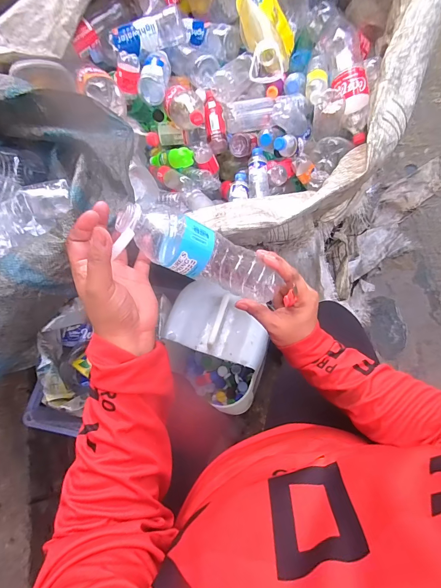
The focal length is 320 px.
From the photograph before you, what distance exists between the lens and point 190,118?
807mm

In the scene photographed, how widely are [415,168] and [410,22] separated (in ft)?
2.672

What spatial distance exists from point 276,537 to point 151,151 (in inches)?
41.22

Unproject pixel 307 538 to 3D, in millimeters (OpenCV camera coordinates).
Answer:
(62, 172, 215)

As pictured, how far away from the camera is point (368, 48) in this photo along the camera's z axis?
3.118ft

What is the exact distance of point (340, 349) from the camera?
0.378 metres

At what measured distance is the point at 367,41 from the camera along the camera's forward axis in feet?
3.108

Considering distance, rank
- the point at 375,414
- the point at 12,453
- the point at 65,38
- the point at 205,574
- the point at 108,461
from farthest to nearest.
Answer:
1. the point at 65,38
2. the point at 12,453
3. the point at 375,414
4. the point at 108,461
5. the point at 205,574

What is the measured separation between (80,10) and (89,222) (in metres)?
0.868

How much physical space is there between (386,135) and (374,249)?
65.2 centimetres

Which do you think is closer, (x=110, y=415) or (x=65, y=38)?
(x=110, y=415)

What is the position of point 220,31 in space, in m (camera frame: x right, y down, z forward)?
(0.004, -0.702, 0.897)

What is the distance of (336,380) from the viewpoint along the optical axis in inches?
14.52

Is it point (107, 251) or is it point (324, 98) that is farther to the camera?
point (324, 98)

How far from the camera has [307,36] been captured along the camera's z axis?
98.4 cm

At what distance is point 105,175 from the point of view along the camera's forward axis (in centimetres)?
56.5

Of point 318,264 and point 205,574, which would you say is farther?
point 318,264

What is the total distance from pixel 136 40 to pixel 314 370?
97.8 centimetres

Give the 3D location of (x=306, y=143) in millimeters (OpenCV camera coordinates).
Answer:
(248, -425, 921)

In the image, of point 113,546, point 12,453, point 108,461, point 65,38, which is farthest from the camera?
point 65,38

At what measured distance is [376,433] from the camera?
35.6 cm

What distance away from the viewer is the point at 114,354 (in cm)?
29.2

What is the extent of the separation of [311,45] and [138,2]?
1.711 ft
